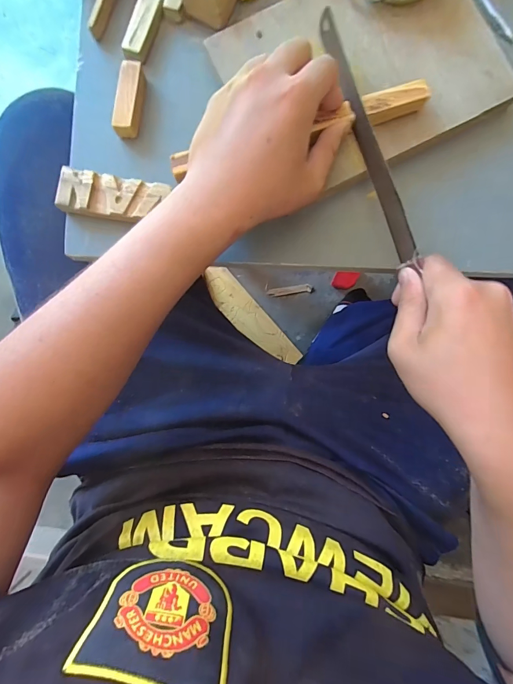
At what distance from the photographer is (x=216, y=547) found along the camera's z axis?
0.771 feet

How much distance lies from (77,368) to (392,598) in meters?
0.267

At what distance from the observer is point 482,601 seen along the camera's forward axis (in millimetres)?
283

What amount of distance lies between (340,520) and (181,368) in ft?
0.658

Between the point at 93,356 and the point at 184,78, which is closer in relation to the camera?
the point at 93,356

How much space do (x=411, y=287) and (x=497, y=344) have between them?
66mm

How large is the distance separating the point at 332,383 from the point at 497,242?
19.5 cm

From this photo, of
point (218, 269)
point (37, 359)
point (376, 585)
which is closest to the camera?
point (37, 359)

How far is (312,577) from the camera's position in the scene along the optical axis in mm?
237

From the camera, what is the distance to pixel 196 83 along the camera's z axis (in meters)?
0.315

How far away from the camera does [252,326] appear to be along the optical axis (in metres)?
0.754

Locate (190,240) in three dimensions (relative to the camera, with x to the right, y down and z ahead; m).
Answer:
(-0.042, -0.065, 0.228)

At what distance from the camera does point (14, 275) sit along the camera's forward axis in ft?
1.132

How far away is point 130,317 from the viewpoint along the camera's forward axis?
224mm

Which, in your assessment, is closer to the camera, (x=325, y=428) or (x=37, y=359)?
(x=37, y=359)

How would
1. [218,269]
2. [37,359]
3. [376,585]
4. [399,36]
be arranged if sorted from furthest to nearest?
1. [218,269]
2. [399,36]
3. [376,585]
4. [37,359]

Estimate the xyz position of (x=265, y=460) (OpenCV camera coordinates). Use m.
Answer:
(0.008, 0.104, 0.311)

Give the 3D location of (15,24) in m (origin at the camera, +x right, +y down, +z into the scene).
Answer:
(-0.528, -0.696, 0.778)

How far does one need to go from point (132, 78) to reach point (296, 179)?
0.172 m

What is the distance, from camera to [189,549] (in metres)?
0.231

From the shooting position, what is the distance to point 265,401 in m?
0.357

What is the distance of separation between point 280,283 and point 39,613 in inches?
26.76

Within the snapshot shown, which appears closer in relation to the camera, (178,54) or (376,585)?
(376,585)
